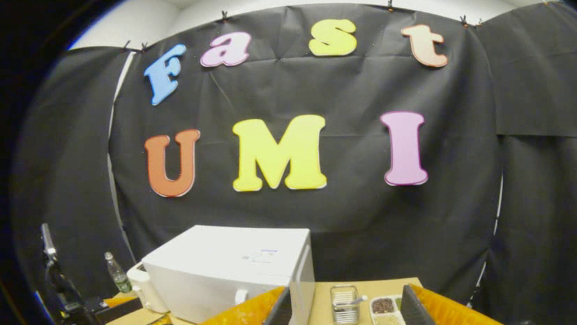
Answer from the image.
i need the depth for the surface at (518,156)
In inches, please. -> approx. 19.5 inches
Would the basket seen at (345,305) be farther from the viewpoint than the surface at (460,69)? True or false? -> false
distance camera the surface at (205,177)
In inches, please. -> approx. 34.5 inches
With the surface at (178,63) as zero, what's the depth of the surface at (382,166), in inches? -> approx. -6.7 inches
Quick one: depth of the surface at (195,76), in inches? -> approx. 35.3 inches
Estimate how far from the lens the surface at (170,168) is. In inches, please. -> approx. 35.8 inches
